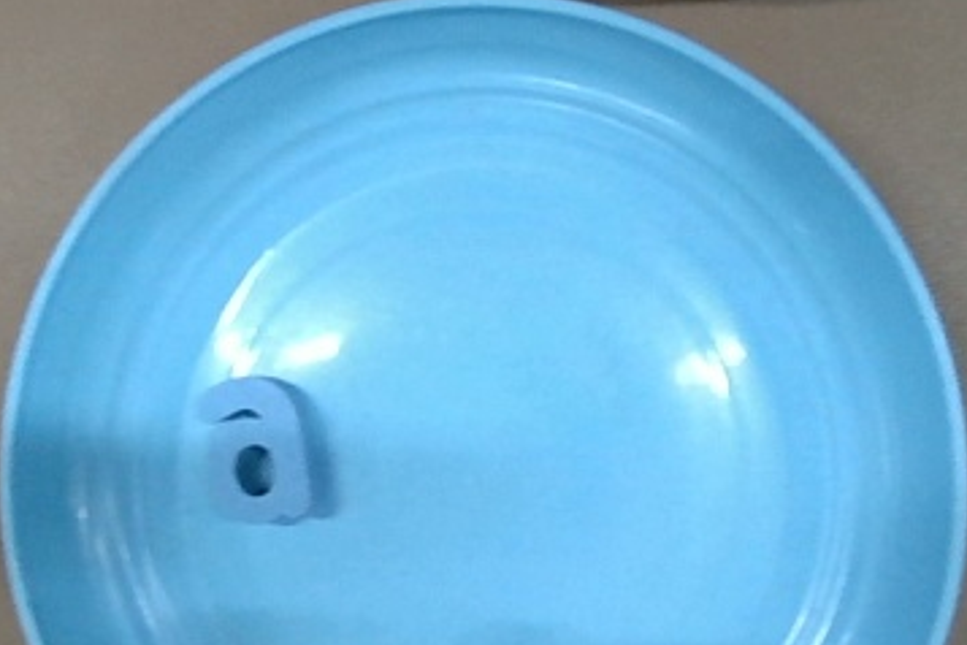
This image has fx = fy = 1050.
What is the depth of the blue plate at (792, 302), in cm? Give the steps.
Physical size ≈ 20.1 cm
Edge pixels: (16, 610), (942, 329)
Apparent size = √((942 - 16)² + (610 - 329)²) = 968 px
Distance from the camera = focal length · physical size / apparent size = 1050 · 20.1 / 968 = 21.8 cm
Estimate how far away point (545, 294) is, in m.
0.24
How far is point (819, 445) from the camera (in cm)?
22.1
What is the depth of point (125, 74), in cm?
25.0
